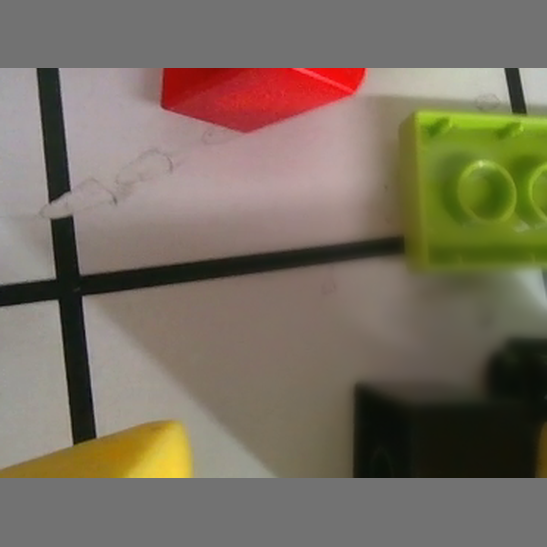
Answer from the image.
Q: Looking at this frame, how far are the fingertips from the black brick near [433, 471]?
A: 13 millimetres
